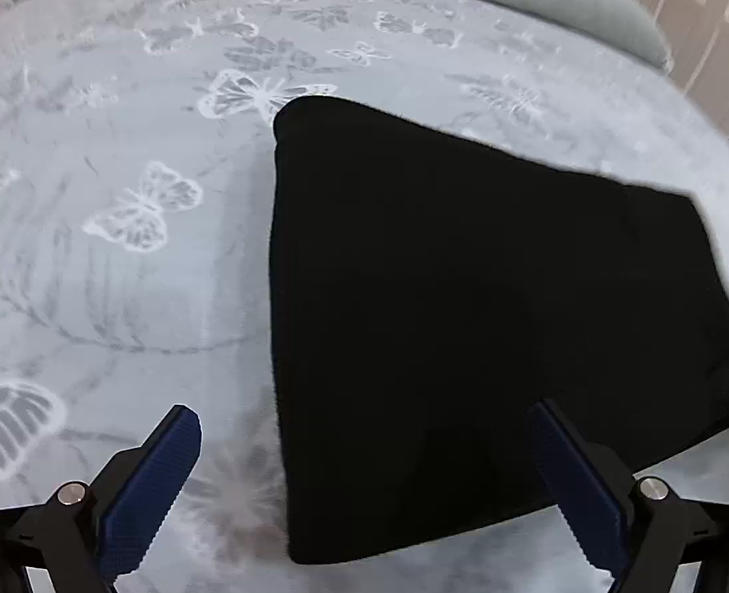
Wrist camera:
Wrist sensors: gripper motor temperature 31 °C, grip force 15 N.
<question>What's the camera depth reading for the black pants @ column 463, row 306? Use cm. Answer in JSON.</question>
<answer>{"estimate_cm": 16.8}</answer>
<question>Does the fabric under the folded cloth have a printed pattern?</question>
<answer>Yes, it does</answer>
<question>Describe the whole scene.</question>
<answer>A black folded piece of fabric, possibly a garment, lies on a pale grey cover printed with butterflies and plants. Two gripper fingers with blue pads reach in from the bottom corners. A bit of grey-green material and a brownish surface show at the top right.</answer>
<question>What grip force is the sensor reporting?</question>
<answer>The grip force is 15 N.</answer>
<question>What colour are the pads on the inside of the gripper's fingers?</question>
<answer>Dark blue</answer>
